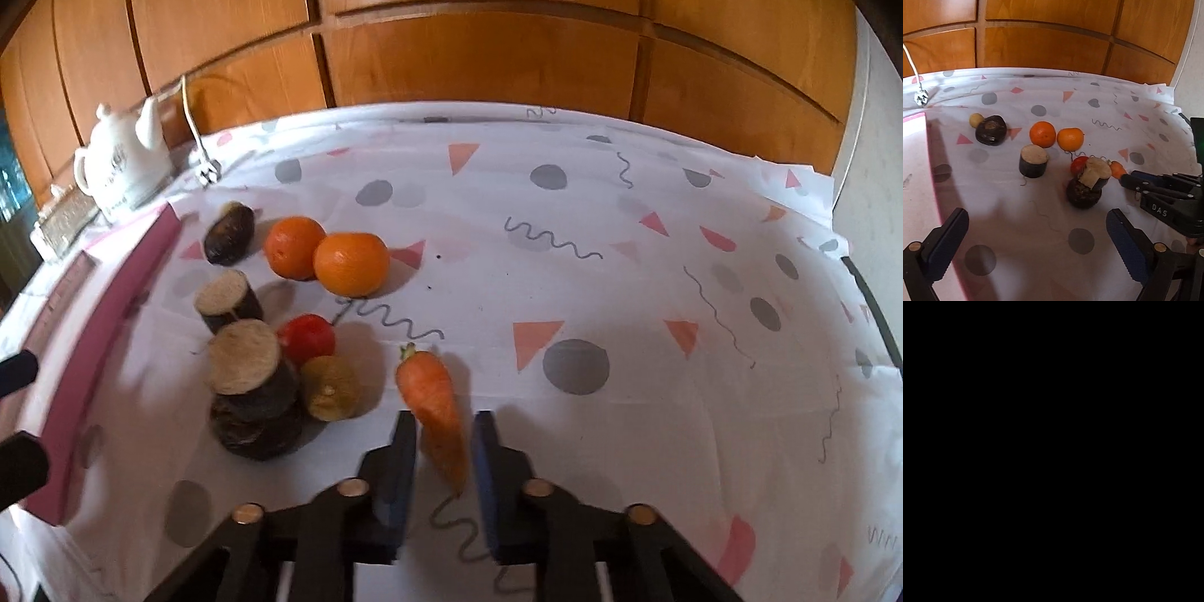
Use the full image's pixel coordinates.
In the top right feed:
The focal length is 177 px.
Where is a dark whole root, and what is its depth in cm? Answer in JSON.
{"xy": [990, 129], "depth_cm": 24.8}
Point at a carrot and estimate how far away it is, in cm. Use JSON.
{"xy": [1118, 168], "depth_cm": 23.9}
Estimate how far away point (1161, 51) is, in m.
0.451
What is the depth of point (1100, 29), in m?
0.392
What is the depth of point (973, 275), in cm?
12.8
